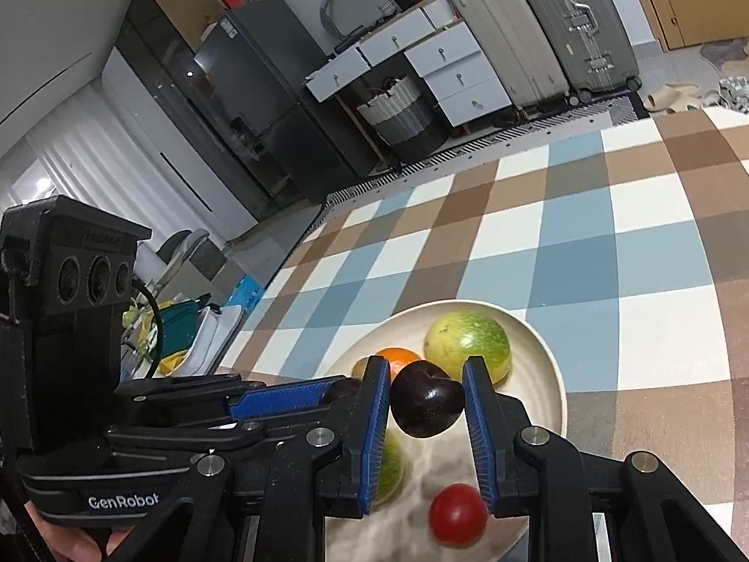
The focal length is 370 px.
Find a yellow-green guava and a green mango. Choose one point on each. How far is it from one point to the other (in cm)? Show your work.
Yellow-green guava: at (467, 343), depth ≈ 19.6 cm
Green mango: at (392, 465), depth ≈ 17.9 cm
Offset in the image plane ≈ 7.7 cm
Depth offset = 19.6 − 17.9 = 1.7 cm
Total distance = √(offset in the image plane² + depth offset²) = √(7.7² + 1.7²) = 7.9 cm
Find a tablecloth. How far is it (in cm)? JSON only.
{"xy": [674, 236], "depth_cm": 21.4}
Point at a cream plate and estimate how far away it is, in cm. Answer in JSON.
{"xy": [550, 373], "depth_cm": 17.9}
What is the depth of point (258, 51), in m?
1.669
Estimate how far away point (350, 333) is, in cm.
34.5
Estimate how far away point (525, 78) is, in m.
1.474
